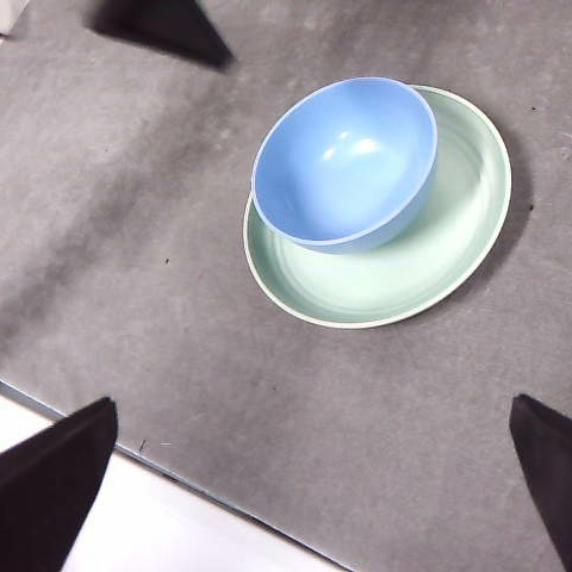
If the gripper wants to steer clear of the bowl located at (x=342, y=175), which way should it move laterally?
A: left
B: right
A

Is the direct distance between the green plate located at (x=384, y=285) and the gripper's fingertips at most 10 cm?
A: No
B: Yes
A

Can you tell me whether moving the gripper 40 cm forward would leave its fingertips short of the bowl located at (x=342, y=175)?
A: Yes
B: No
B

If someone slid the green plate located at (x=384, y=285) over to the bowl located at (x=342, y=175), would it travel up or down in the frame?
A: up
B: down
A

